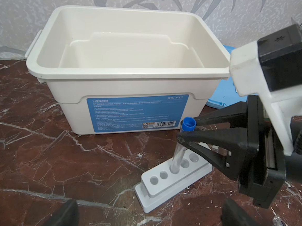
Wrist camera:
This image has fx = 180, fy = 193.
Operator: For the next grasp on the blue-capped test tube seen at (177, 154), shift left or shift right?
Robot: Right
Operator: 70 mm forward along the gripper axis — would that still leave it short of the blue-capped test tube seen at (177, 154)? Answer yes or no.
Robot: Yes
